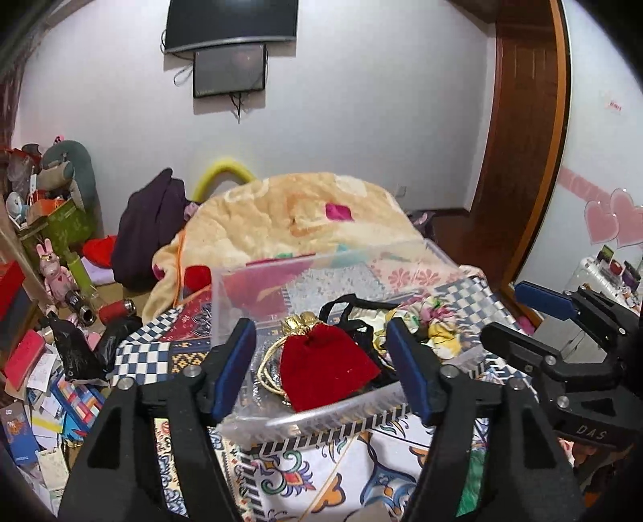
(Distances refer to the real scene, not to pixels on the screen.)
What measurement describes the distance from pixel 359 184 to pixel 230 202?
17.68 inches

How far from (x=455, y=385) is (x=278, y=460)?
0.17 meters

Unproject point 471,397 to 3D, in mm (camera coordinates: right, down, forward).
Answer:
(48, 45, 60)

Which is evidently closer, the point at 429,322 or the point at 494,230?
the point at 429,322

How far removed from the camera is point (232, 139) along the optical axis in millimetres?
1250

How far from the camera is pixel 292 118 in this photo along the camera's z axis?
1291 mm

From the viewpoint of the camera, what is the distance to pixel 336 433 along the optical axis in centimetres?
17.8

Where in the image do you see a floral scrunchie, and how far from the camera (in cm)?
(430, 321), 21.5 cm

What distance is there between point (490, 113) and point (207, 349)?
8.313 ft

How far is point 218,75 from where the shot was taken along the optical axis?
3.099ft

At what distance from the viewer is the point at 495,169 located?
1689 mm

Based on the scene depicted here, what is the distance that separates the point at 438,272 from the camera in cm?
28.0

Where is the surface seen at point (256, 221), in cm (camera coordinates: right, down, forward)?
(-19.1, -11.1, 69.3)

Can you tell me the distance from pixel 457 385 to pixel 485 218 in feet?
7.97

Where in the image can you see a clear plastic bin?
[321,421]

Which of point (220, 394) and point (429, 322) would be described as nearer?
point (220, 394)

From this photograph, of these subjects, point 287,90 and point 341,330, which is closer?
point 341,330

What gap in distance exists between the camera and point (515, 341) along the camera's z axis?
0.330 ft

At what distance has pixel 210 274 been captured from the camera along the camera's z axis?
542 millimetres
